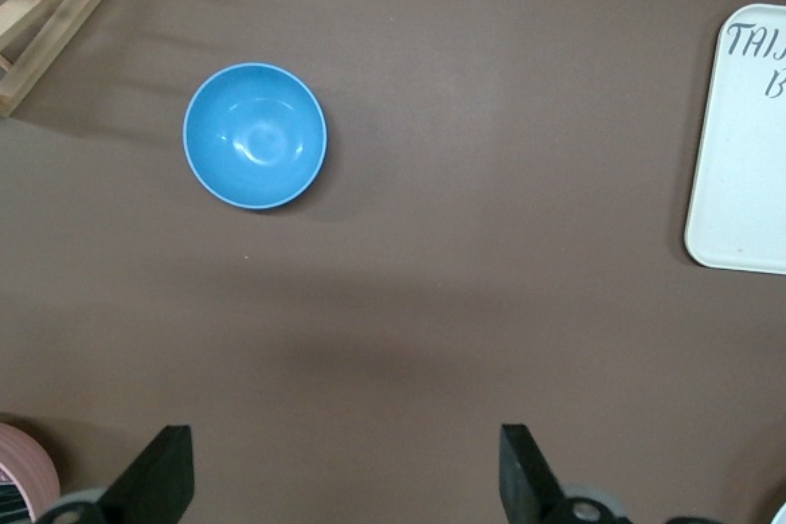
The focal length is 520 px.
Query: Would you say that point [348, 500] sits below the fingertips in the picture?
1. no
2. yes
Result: 2. yes
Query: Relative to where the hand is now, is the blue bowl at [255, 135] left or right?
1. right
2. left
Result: 2. left
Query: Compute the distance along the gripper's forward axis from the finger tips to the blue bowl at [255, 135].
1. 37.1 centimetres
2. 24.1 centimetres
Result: 1. 37.1 centimetres
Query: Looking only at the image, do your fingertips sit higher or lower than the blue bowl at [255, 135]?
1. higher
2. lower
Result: 2. lower
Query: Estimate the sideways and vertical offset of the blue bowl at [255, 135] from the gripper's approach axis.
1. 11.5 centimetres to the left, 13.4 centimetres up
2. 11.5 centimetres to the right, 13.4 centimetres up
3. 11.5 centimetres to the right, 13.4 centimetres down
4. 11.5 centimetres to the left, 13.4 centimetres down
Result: 1. 11.5 centimetres to the left, 13.4 centimetres up
